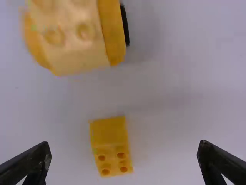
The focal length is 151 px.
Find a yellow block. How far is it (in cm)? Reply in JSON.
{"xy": [111, 146], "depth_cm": 12.0}
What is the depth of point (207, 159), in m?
0.083
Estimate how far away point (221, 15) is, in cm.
10.8
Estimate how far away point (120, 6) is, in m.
0.077
